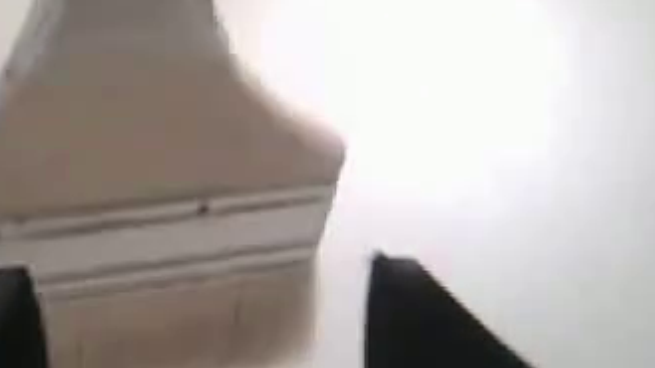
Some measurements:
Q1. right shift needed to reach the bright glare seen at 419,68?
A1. yes

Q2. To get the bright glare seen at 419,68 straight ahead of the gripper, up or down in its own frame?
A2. down

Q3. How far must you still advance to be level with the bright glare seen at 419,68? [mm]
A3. 328 mm

